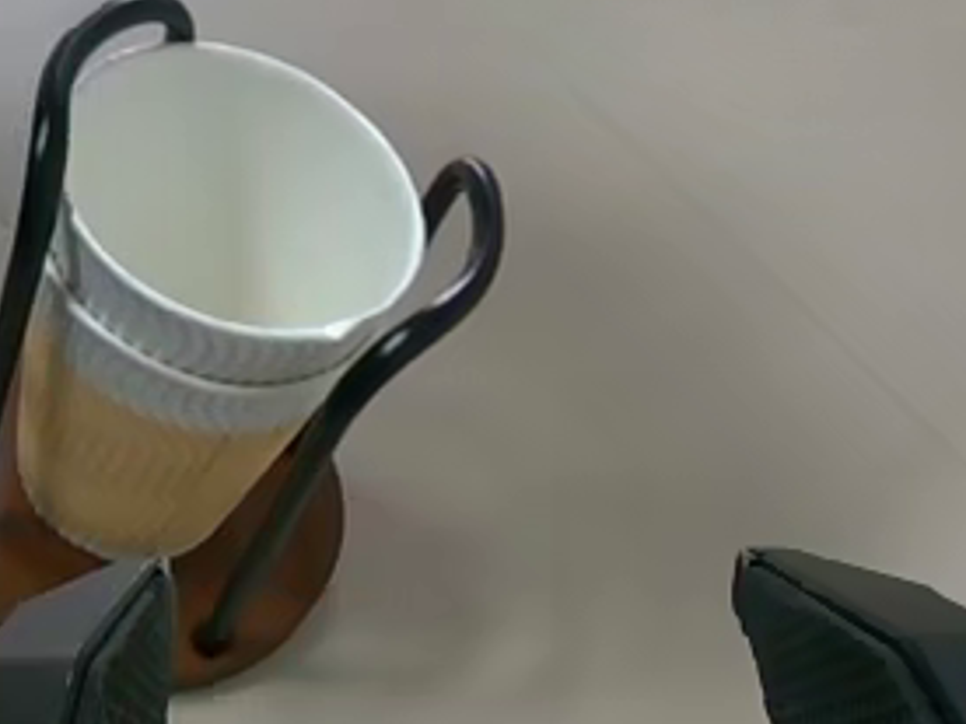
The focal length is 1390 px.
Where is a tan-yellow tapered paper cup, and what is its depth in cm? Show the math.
Position in the image: (141, 452)
Edges: (23, 398), (258, 476)
Size in pixels = sqrt((258 - 23)^2 + (476 - 398)^2) = 248 px
Physical size: about 5.3 cm
Depth = focal length * physical size / size in pixels = 1390 * 5.3 / 248 = 29.7 cm
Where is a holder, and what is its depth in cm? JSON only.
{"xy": [260, 575], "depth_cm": 30.9}
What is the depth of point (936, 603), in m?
0.09
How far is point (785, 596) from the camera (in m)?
0.10
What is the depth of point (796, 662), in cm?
9.5
